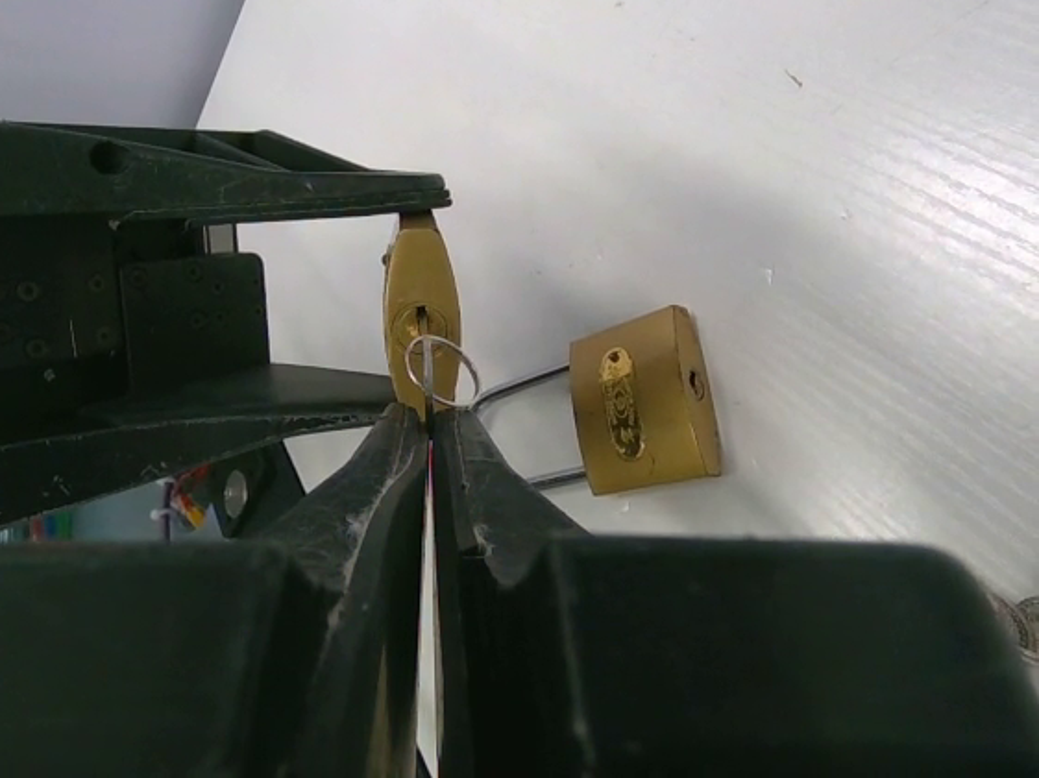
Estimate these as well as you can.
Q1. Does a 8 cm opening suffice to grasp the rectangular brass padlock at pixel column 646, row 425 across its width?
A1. Yes.

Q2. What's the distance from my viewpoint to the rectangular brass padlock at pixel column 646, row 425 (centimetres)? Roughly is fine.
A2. Around 24 cm.

